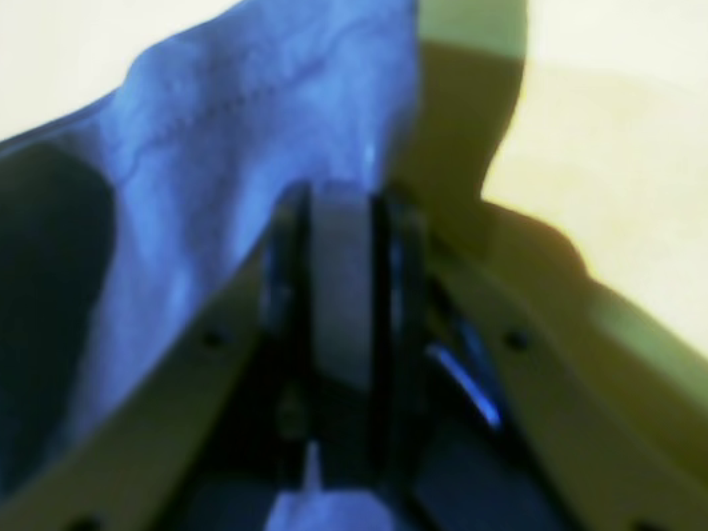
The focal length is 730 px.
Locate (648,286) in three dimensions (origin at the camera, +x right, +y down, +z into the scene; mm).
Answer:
(41, 3, 101)

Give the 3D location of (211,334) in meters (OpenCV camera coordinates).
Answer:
(-0.017, 0.008, 0.086)

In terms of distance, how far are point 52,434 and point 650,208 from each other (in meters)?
0.131

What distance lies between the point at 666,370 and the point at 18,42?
154 mm

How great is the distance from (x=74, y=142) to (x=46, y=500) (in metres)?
0.103

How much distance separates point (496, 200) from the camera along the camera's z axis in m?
0.112

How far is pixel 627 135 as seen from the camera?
0.103m

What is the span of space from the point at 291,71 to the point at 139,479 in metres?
0.077

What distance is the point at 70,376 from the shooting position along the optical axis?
16.0 cm

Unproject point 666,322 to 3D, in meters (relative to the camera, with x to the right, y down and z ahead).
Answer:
(0.043, 0.008, 0.100)

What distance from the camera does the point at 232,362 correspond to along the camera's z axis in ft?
0.265

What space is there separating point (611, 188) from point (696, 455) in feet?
0.124

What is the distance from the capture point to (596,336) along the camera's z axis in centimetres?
10.4

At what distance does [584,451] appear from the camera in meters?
0.067

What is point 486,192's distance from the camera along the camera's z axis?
0.369 feet

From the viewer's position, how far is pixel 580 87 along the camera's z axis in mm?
106

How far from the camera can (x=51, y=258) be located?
0.155 meters

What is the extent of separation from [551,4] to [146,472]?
0.282 feet
